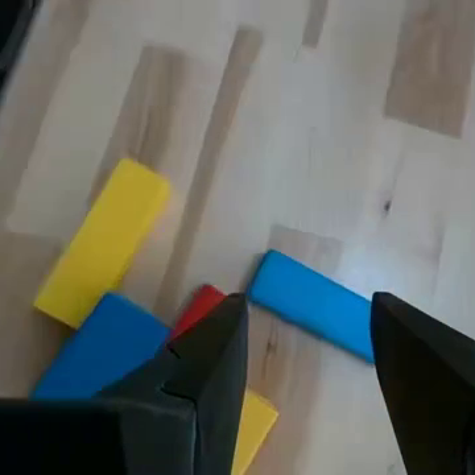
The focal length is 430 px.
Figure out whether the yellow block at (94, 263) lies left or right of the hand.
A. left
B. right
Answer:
A
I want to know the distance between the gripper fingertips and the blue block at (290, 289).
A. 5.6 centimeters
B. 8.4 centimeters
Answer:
B
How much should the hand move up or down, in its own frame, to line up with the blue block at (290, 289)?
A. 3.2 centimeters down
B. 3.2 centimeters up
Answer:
A
